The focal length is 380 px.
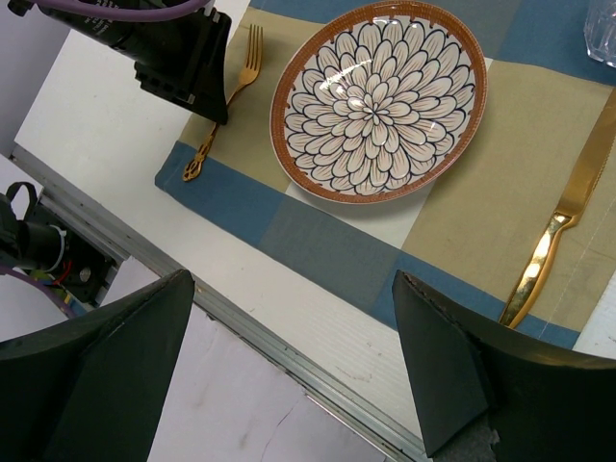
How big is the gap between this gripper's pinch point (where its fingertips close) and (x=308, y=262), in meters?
0.23

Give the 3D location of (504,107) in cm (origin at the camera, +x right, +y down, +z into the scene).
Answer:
(17.4, -11.5, 33.1)

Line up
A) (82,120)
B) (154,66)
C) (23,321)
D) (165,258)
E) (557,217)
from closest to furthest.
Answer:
(557,217) → (154,66) → (165,258) → (23,321) → (82,120)

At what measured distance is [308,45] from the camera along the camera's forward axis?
39.4 cm

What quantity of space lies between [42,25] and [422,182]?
2.421 ft

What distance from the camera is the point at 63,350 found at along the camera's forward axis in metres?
0.07

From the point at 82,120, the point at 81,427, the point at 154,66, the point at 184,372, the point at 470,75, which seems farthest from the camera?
the point at 82,120

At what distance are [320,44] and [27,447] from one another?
411mm

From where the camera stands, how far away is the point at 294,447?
34.8 cm

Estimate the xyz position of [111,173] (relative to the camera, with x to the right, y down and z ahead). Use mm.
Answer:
(-282, -90, 535)

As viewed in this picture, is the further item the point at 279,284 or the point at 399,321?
the point at 279,284

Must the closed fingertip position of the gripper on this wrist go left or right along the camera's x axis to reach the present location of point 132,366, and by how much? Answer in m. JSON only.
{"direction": "left", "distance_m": 0.040}

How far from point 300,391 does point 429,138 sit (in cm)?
26.6

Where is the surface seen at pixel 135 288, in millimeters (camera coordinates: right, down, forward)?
(-215, 64, 467)

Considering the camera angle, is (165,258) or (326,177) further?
(165,258)

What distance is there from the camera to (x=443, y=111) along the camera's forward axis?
13.60 inches

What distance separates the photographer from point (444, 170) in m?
0.31

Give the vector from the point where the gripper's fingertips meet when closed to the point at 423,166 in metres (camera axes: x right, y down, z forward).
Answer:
(0.109, -0.080, 0.186)

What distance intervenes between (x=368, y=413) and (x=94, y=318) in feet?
0.96

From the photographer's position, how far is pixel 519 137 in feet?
1.05

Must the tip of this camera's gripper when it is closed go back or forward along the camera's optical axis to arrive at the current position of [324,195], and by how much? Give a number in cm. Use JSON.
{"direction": "forward", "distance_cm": 19.9}

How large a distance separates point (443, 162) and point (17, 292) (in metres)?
0.63

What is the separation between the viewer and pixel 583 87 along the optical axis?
30.9cm

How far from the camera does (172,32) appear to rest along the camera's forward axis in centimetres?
35.1

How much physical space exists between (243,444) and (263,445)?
0.02 m

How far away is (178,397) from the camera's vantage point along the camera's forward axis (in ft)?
1.35

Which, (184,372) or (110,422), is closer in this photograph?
(110,422)
